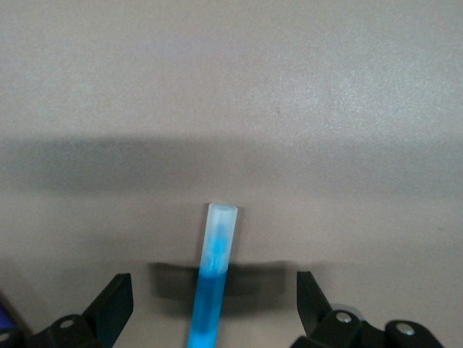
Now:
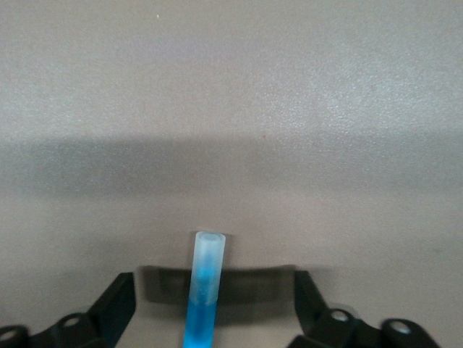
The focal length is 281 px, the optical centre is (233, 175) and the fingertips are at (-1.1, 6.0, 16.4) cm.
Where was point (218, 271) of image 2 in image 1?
[229, 242]
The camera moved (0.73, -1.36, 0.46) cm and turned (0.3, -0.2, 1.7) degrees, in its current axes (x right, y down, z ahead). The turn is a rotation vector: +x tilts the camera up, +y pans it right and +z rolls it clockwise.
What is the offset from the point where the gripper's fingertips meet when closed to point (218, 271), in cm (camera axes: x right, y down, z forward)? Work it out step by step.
Match in image 1: (229, 242)
Lens distortion: small
Without the rotation = (229, 242) rotated by (-0.3, 0.2, -1.7) degrees = (232, 244)
Parallax in y = 244 - 271 = -27 px
Pixels from centre = 244 - 175 = 69 px
Depth = (focal length * move down - pixels from centre * move ahead) / parallax = (281 * (-1.36) - 69 * 0.46) / (-27) = (-382.16 - 31.74) / (-27) = -413.9 / (-27) = 15.3 cm
Right of the camera = (x - centre x) * depth / focal length = (218 - 233) * 15.3 / 281 = -0.8 cm
Down from the camera = (y - centre y) * depth / focal length = (271 - 175) * 15.3 / 281 = 5.2 cm
Offset = (right, down, depth) - fingertips = (-0.8, 5.2, 15.3) - (-1.1, 6.0, 16.4) = (0.3, -0.8, -1.1) cm
Would the fingertips close on that exact spot? yes
